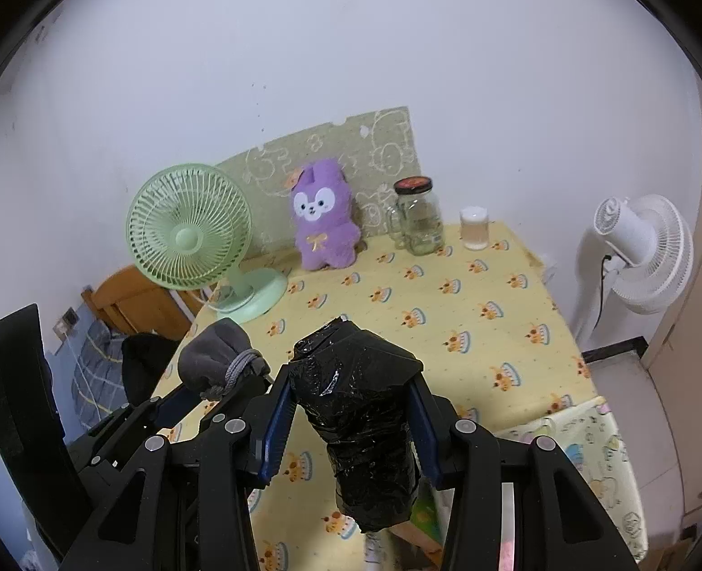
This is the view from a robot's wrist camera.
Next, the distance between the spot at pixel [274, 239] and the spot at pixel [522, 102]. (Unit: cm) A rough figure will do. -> Around 67 centimeters.
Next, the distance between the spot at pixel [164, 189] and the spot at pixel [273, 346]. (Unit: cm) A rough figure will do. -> Around 30 centimeters.
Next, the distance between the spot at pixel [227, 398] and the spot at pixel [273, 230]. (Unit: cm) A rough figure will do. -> Around 58 centimeters.
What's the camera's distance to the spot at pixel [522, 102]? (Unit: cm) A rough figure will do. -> 40 centimeters.
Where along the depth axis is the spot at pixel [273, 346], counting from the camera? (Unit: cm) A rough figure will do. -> That's 43 centimeters.
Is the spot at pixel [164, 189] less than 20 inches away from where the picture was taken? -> yep
